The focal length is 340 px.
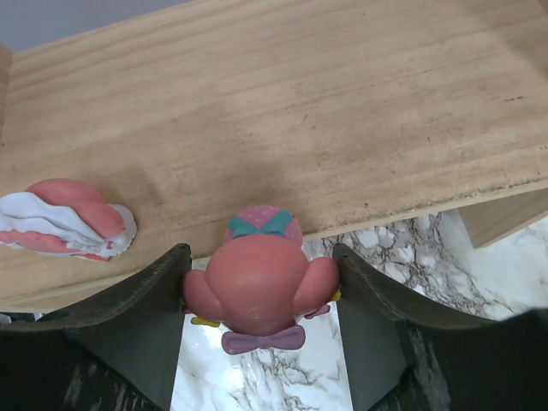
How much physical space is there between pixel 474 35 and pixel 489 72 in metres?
0.03

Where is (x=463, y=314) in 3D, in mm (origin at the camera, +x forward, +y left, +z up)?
(72, -40, -23)

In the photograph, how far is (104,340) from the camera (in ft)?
0.23

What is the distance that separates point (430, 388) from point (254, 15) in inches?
9.89

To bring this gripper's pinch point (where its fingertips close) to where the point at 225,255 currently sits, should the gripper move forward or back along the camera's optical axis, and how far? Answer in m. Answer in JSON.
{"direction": "back", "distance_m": 0.029}

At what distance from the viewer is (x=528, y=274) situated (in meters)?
0.35

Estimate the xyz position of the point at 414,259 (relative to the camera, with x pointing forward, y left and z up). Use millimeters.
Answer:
(373, -154, -58)

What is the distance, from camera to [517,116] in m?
0.18

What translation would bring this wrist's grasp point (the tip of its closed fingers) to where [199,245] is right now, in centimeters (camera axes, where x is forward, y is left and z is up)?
(4.0, 3.7, -0.2)

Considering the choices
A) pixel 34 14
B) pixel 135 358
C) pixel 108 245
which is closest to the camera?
pixel 135 358

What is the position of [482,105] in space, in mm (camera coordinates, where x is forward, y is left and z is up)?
(189, -117, 58)

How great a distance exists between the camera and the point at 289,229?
15.0 centimetres

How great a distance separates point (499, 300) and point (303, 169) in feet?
0.95

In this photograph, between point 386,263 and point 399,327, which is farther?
point 386,263

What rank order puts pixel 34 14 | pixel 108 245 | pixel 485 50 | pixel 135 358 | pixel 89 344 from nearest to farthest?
pixel 89 344 < pixel 135 358 < pixel 108 245 < pixel 485 50 < pixel 34 14

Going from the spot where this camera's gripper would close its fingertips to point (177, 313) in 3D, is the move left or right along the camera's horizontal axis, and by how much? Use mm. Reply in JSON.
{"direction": "left", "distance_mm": 29}

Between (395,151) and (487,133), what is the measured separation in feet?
0.17

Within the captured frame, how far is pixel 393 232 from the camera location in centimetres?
38.6

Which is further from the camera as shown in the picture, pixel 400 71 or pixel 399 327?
pixel 400 71

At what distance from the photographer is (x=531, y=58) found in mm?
194

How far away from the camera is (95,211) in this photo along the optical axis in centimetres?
15.5

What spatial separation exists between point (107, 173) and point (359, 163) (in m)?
0.16

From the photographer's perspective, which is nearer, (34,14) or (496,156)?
(496,156)

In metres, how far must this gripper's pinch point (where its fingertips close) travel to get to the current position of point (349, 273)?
0.05

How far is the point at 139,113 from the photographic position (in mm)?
227

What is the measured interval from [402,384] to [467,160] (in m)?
0.15

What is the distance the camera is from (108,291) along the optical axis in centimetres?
9.3
